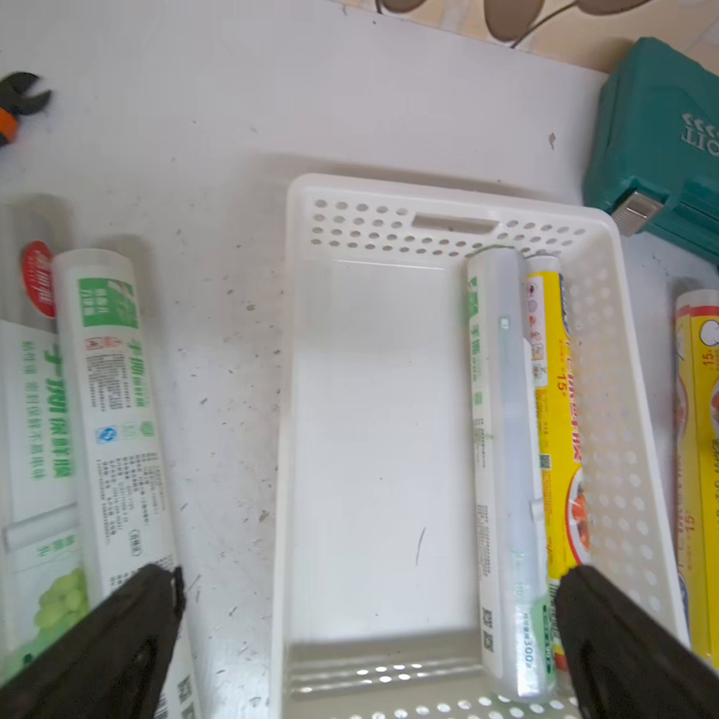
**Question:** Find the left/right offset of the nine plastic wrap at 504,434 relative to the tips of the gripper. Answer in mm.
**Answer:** right: 100 millimeters

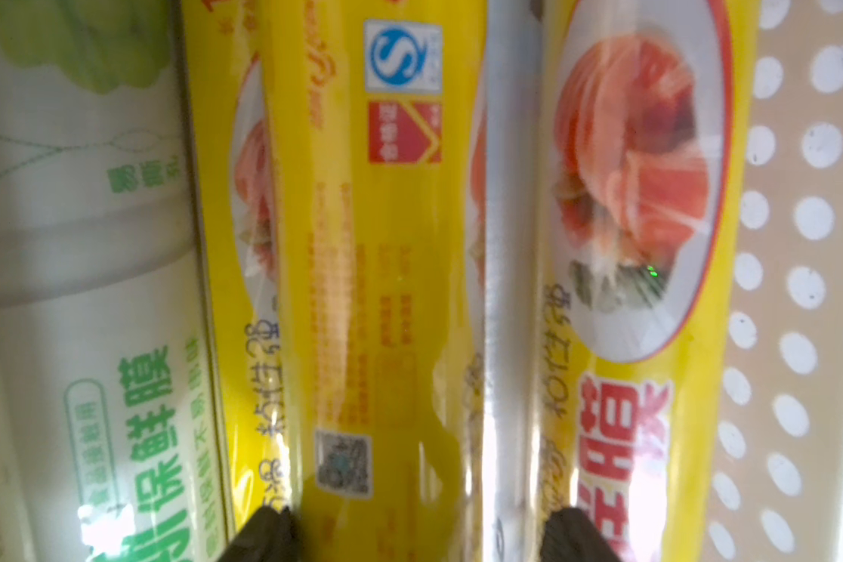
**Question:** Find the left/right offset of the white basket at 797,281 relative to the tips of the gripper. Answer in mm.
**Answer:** right: 88 millimeters

